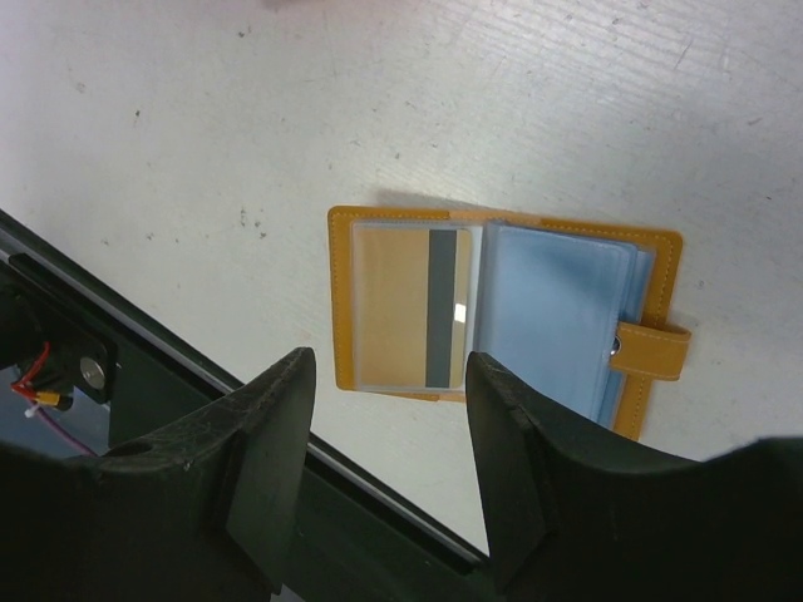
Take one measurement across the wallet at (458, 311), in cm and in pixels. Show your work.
True size ~ 16.1 cm
Opposite edges: (333, 297), (689, 339)
Size in the image = sqrt((689 - 333)**2 + (339 - 297)**2) = 358 px
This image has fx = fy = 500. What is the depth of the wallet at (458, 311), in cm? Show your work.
Depth = focal length * true size / size in the image = 500 * 16.1 / 358 = 22.5 cm
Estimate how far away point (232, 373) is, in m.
0.351
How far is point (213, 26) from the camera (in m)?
0.264
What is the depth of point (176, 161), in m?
0.307
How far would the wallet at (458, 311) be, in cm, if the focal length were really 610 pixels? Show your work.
Depth = focal length * true size / size in the image = 610 * 16.1 / 358 = 27.4 cm
